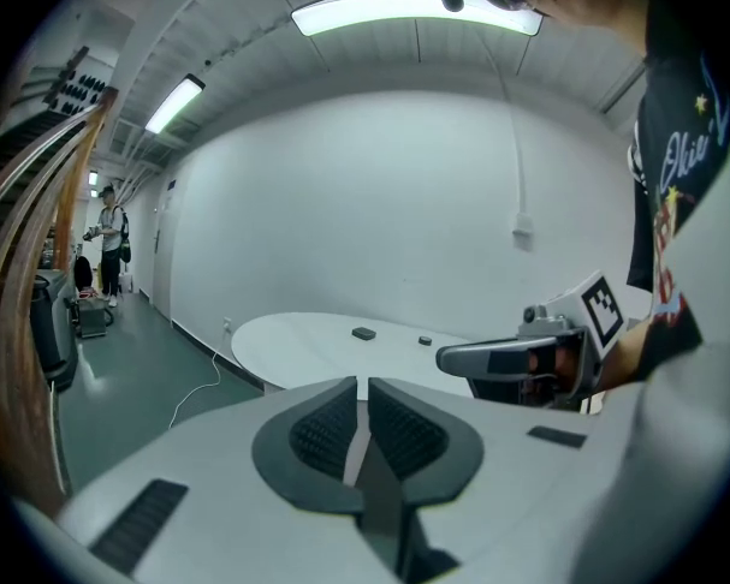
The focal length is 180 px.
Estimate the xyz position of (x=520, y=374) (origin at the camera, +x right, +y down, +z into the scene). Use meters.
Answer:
(0.128, 0.069, 0.116)

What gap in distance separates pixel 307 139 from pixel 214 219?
103.5 centimetres

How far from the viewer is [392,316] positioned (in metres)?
0.896

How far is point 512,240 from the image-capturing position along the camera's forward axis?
713 millimetres

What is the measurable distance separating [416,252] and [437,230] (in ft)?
0.490

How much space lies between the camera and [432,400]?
0.248ft

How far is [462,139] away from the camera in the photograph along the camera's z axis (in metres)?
0.725

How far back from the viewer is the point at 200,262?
1.329 metres

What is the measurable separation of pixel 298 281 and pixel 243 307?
543 millimetres

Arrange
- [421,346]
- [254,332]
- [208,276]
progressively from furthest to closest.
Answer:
[208,276]
[421,346]
[254,332]

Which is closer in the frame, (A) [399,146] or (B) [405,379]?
(B) [405,379]

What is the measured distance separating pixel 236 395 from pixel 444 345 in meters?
1.424

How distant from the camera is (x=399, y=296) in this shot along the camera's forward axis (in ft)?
2.883

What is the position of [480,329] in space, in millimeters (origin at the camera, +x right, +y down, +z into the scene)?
(559, 186, 787)

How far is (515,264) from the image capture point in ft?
2.361

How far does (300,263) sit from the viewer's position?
1019 mm

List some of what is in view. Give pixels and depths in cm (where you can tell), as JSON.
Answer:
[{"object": "table", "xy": [330, 343], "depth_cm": 54.3}, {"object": "person", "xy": [107, 239]}]

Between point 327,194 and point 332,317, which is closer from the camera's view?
point 332,317
